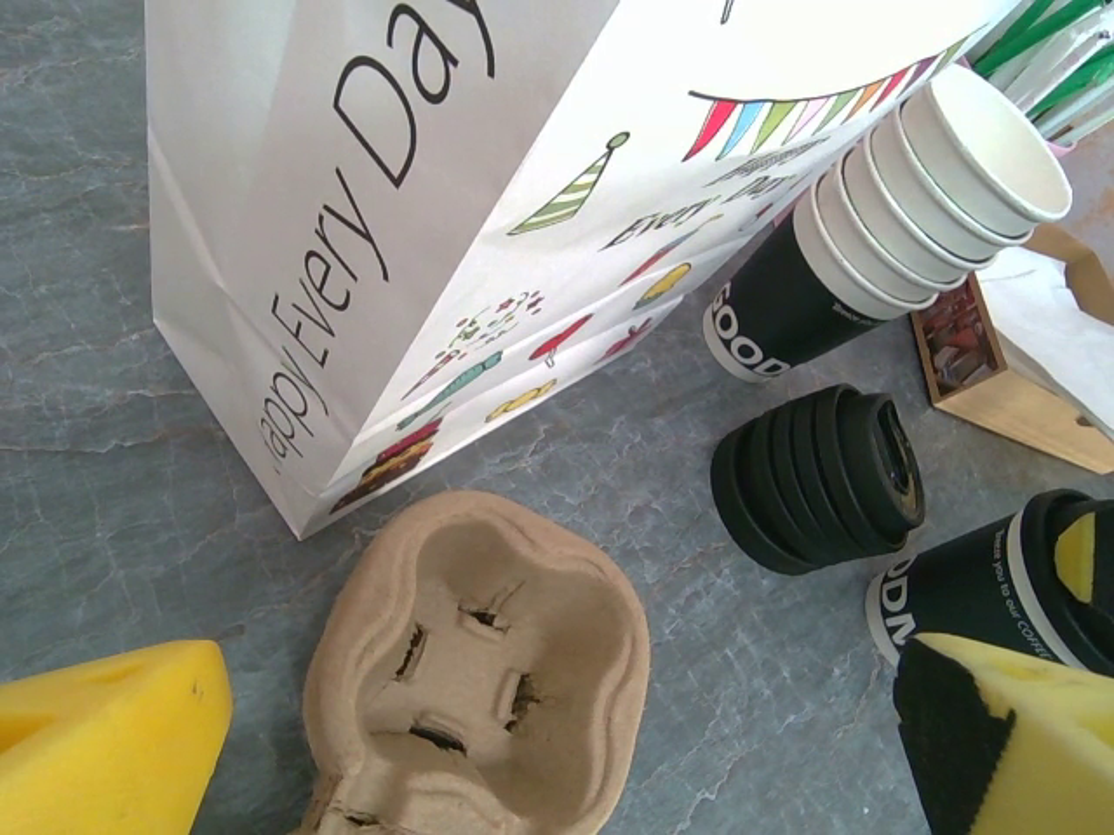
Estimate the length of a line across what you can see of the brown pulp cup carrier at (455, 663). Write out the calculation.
Real size: about 11.2 cm
Edge pixels: (312, 663), (648, 663)
Apparent size = 648 - 312 = 336 px
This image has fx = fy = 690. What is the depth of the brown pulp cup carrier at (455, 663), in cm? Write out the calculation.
Depth = focal length * real size / apparent size = 690 * 11.2 / 336 = 23.0 cm
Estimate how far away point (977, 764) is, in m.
0.076
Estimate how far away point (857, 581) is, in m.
0.395
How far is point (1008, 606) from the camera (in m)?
0.309
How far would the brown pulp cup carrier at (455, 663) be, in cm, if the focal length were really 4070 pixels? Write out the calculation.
Depth = focal length * real size / apparent size = 4070 * 11.2 / 336 = 135.7 cm
